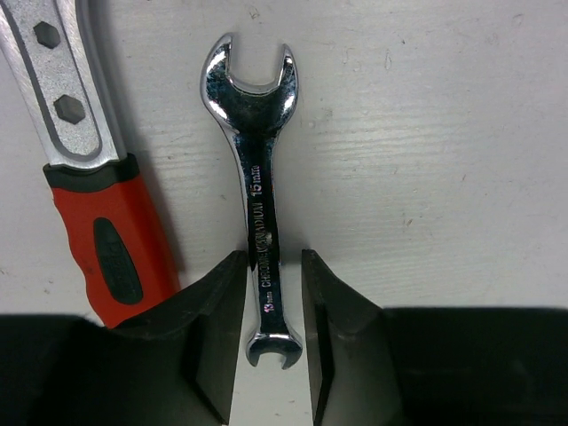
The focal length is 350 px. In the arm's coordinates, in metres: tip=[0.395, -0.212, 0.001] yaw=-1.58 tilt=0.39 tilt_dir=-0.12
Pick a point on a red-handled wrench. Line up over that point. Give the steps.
Red-handled wrench: pixel (121, 252)
Spot straight below the gripper: (272, 255)
Gap right in the image ≈ -0.055 m
Gap up in the image ≈ 0.014 m
Image right, in the arm's axes = (cos(yaw), sin(yaw)) = (cos(-1.58), sin(-1.58)) = (-0.009, -1.000)
Image up, in the arm's axes = (-sin(yaw), cos(yaw)) = (1.000, -0.009)
Move = gap right · image right + gap up · image up = -0.055 · (-0.009, -1.000) + 0.014 · (1.000, -0.009) = (0.014, 0.055) m
Goal = tip + move = (0.395, -0.212) + (0.014, 0.055) = (0.409, -0.157) m
Length of the move = √(0.014² + 0.055²) = 0.057 m
Lined up before moving (within 0.02 m)? 0.057 ≥ 0.02, so no
